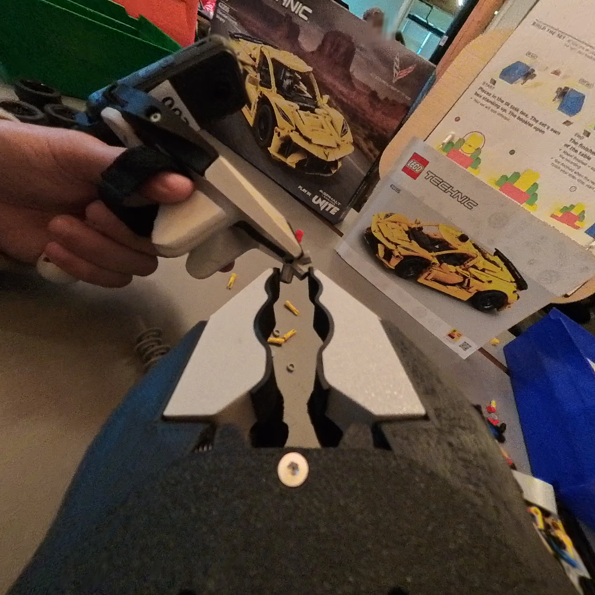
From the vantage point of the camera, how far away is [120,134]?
0.151 m

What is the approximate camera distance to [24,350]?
15.9 cm

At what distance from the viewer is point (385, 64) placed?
36.4 cm

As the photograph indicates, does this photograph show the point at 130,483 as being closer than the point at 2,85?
Yes

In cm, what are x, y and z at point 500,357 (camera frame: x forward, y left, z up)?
(44.3, -36.1, -10.6)

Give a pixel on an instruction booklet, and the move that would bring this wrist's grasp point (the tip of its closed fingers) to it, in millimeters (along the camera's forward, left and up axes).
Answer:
(451, 251), offset (195, -215, 49)

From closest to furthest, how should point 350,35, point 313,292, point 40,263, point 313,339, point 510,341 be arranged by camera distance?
1. point 313,292
2. point 40,263
3. point 313,339
4. point 350,35
5. point 510,341

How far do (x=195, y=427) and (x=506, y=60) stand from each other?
1.740ft

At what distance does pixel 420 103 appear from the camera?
0.371 metres

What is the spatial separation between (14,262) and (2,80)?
1.251ft

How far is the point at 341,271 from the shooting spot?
0.400 m

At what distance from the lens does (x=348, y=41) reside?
1.218 feet

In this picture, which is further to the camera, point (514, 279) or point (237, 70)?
point (514, 279)

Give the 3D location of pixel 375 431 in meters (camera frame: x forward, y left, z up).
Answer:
(0.063, -0.019, -0.034)

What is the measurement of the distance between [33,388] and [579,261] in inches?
20.24

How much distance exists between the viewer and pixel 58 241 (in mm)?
144

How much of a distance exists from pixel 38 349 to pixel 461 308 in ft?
1.505

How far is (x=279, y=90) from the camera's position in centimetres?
43.8
